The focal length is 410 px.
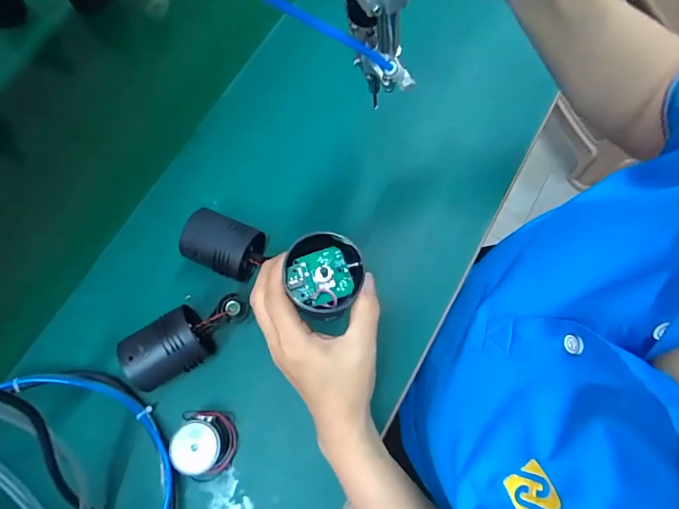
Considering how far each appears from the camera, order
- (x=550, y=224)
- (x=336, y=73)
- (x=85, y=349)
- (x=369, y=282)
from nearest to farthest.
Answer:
1. (x=550, y=224)
2. (x=369, y=282)
3. (x=85, y=349)
4. (x=336, y=73)

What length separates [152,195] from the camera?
1.483 feet

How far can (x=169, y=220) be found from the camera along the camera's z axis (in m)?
0.463

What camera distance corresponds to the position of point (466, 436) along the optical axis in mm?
245

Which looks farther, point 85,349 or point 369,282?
point 85,349

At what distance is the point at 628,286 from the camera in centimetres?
20.9

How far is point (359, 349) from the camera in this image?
0.942 feet

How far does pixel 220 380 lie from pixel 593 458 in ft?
1.044

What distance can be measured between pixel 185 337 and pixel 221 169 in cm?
21.2

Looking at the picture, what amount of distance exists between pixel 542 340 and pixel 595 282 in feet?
0.141

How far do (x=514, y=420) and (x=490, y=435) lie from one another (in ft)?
0.054

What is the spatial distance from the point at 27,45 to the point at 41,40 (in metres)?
0.023

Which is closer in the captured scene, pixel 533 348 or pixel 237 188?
pixel 533 348

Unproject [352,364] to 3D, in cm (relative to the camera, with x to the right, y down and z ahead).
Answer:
(0.9, 7.7, 28.3)

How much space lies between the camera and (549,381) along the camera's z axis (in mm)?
221

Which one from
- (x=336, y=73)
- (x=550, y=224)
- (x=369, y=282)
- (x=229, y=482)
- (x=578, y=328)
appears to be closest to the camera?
(x=578, y=328)

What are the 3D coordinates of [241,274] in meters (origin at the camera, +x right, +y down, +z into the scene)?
(-0.096, 0.020, 0.401)

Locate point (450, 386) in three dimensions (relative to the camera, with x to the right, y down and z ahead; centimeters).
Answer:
(7.6, 9.0, 28.0)

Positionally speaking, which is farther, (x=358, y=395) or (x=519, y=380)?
(x=358, y=395)

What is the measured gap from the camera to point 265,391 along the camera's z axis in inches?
15.67

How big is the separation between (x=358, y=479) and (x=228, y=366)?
17.4 cm

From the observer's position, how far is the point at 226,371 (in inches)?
15.87

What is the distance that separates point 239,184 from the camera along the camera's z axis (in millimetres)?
492
